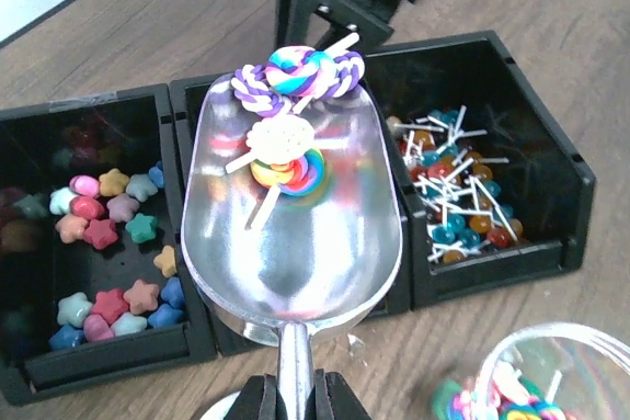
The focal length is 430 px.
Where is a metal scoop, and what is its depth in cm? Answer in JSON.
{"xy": [293, 283], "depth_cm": 12.0}
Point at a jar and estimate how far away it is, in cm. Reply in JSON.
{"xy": [546, 415], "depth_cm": 23.5}
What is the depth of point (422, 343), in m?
0.289
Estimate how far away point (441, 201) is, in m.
0.315
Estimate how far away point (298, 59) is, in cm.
14.5
